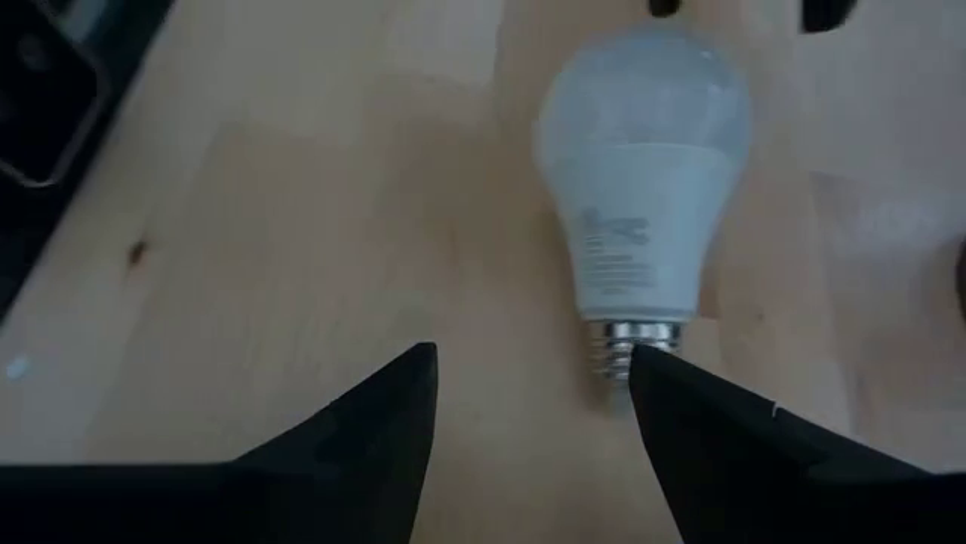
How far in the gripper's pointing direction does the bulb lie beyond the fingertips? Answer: Roughly 22 mm.
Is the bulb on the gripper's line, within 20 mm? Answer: no
